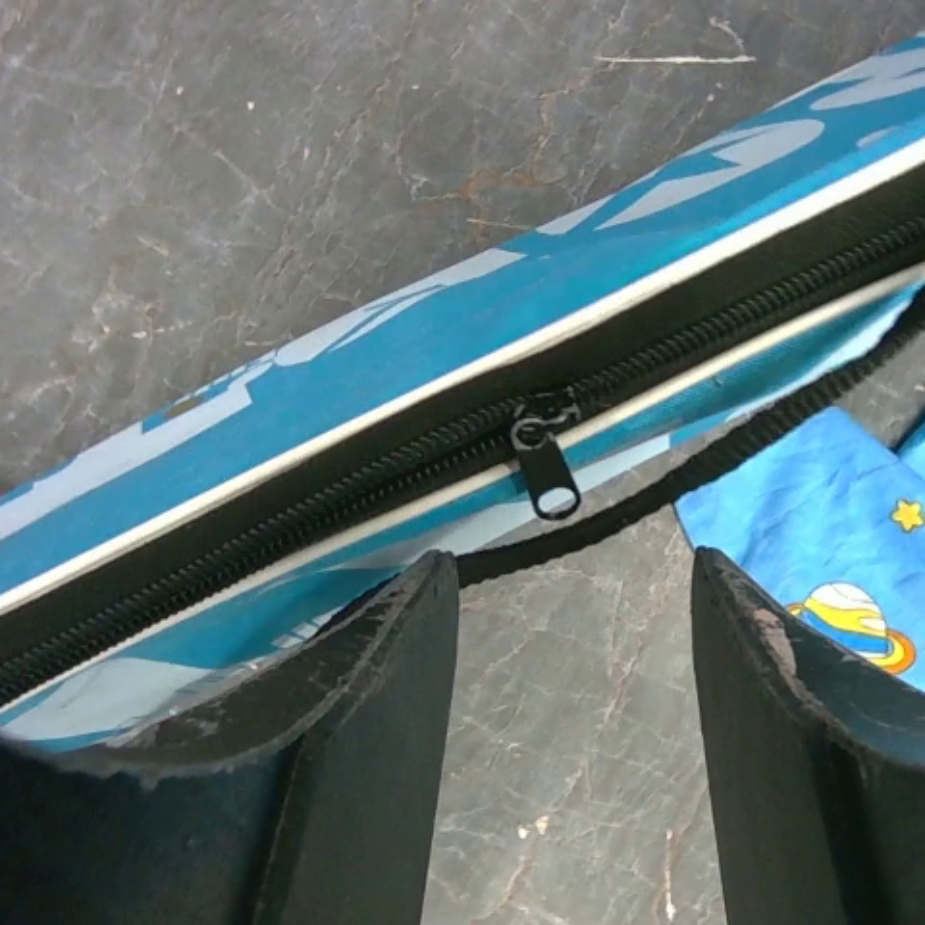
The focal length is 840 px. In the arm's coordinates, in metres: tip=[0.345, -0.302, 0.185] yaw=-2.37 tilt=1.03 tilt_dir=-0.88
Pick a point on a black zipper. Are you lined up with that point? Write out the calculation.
Black zipper: pixel (62, 631)
Spot straight below the gripper: (513, 578)
Offset right in the image ≈ -0.089 m
Offset up in the image ≈ -0.011 m
Image right, in the arm's axes = (cos(yaw), sin(yaw)) = (cos(-2.37), sin(-2.37)) = (-0.717, -0.697)
Image up, in the arm's axes = (-sin(yaw), cos(yaw)) = (0.697, -0.717)
Move = offset right * image right + offset up * image up = -0.089 * (-0.717, -0.697) + (-0.011) * (0.697, -0.717) = (0.056, 0.070) m
Target = tip + move = (0.345, -0.302) + (0.056, 0.070) = (0.401, -0.232) m
Length of the move = sqrt(0.056^2 + 0.070^2) = 0.090 m
Lined up (within 0.02 m)? 0.090 >= 0.02, so no
